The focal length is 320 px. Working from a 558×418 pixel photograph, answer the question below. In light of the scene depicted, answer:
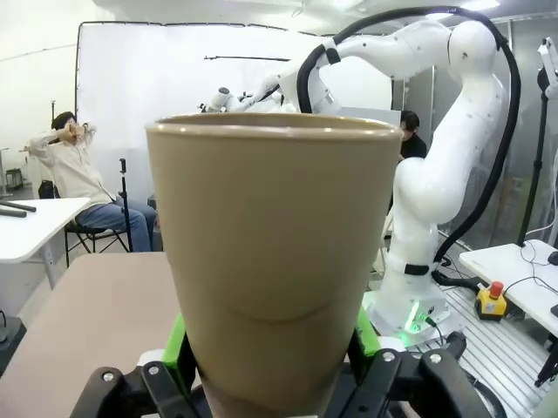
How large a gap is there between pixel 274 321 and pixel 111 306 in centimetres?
55.0

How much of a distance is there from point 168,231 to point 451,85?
362.0 centimetres

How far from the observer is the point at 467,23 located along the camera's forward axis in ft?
1.52

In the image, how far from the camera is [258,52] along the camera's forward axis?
298.2cm

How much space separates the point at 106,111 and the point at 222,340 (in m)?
3.33

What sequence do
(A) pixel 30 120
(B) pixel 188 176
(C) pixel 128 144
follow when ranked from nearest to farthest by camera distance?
1. (B) pixel 188 176
2. (C) pixel 128 144
3. (A) pixel 30 120

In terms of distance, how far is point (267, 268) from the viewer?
0.227 feet

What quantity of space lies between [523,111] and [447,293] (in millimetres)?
2436

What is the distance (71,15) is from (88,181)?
2846 mm

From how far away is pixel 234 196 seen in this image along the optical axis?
0.203 ft

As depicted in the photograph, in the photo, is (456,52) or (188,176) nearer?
(188,176)

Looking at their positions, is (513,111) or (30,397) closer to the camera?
(30,397)

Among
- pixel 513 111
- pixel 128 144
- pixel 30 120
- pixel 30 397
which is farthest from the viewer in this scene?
pixel 30 120

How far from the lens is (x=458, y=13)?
1.538ft

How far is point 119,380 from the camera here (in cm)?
8.3

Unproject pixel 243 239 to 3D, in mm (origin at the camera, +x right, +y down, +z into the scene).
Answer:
(-6, 5, 66)

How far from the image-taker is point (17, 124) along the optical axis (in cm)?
319.4

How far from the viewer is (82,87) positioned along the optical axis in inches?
102.62

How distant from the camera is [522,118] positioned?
84.06 inches

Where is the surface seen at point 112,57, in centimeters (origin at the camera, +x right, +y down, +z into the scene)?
(-164.2, -159.4, 263.9)

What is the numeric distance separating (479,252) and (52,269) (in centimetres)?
156.0

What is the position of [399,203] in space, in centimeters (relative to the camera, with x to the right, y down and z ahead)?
(28.3, -2.4, 67.6)
